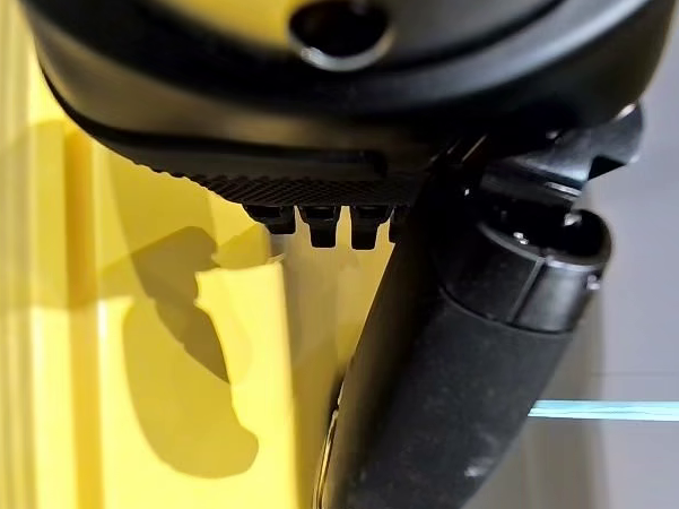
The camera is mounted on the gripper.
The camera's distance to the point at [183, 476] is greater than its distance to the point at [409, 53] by 0.084 metres.
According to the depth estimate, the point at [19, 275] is 0.116 metres from the camera.
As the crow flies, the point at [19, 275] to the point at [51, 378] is 0.035 metres.
